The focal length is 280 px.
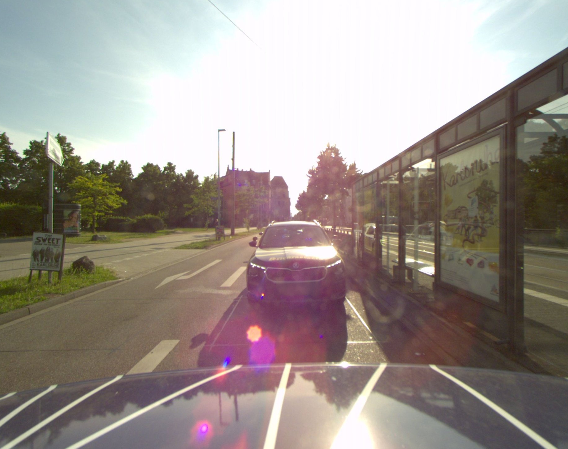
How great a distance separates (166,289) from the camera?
7.27 metres

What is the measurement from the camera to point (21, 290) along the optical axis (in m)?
6.57

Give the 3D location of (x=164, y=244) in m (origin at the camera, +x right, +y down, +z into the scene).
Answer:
(-7.70, 1.32, 18.36)

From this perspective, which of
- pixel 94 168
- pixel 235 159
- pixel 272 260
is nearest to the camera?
pixel 272 260

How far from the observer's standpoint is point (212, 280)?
26.9 ft

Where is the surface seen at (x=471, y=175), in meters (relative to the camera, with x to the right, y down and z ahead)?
(2.17, -0.57, 3.21)

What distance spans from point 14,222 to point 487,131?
3112cm

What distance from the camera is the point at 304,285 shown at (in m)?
4.38

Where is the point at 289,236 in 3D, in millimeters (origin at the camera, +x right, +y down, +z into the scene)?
(128, 247, 5938)

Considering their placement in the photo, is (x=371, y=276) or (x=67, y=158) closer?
(x=371, y=276)

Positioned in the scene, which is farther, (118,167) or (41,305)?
(118,167)

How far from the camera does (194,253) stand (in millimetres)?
14628

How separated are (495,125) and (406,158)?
2186 mm

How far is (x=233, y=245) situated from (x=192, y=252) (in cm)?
442

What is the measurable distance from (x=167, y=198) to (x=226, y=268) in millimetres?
49414

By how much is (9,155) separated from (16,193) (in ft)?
20.5

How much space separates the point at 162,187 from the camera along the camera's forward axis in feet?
187

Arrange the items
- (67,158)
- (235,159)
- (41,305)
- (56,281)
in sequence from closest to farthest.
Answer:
(41,305) < (56,281) < (235,159) < (67,158)

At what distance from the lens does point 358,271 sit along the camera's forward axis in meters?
7.99

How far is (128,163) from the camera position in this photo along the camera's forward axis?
49.8 meters

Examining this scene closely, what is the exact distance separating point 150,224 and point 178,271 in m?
27.5

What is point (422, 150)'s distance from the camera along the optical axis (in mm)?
4303

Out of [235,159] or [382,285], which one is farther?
[235,159]
